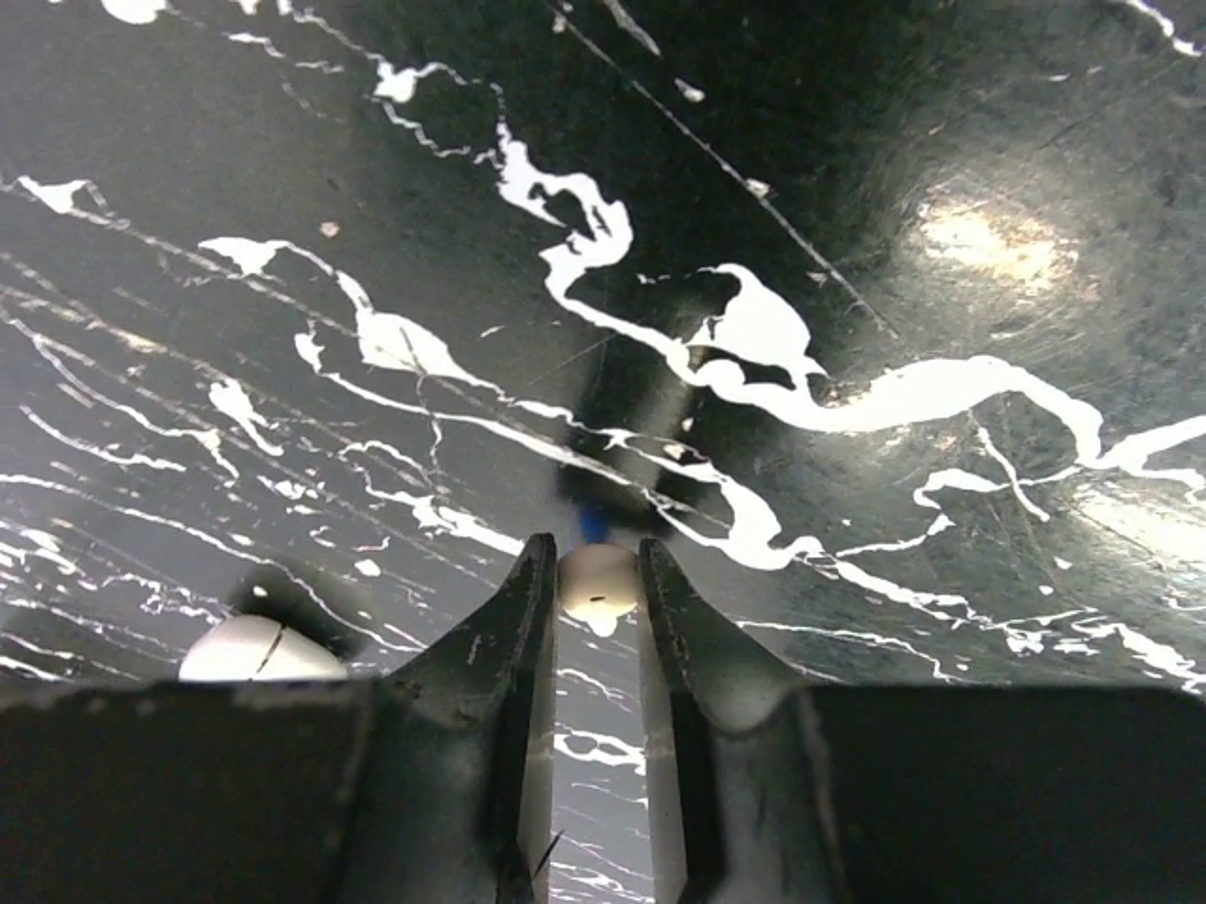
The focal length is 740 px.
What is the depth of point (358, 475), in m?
0.161
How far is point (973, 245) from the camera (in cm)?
9.4
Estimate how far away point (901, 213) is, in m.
0.093
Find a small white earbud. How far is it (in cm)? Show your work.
Position in the image: (249, 648)
Endpoints: (191, 648), (325, 648)
Size in the image = 325 - 191 = 134 px
True size: about 3.9 cm
Distance = focal length * true size / size in the image = 740 * 3.9 / 134 = 21.5 cm
